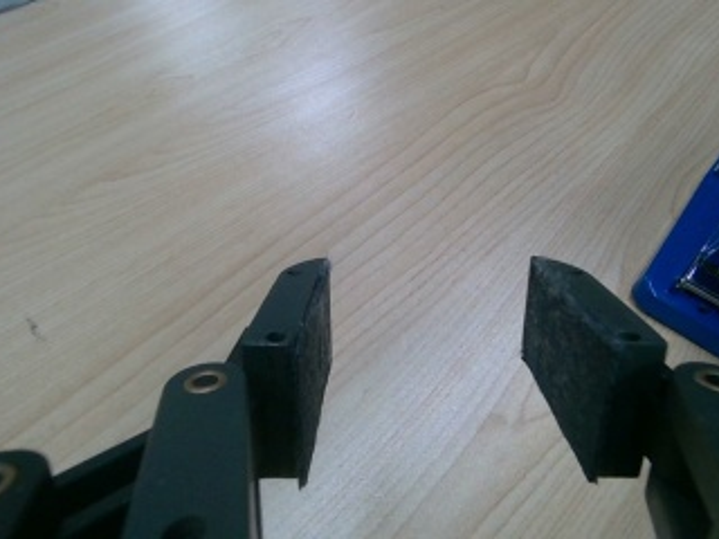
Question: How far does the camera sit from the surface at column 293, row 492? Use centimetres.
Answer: 16.3 centimetres

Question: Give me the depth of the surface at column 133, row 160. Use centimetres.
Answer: 26.8 centimetres

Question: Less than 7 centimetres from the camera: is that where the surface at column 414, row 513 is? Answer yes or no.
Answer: No

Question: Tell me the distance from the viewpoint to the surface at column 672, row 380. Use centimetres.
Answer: 6.6 centimetres

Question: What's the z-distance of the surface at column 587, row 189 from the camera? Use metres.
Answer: 0.234 metres

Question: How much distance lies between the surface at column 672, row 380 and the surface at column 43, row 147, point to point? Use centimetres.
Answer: 32.0 centimetres

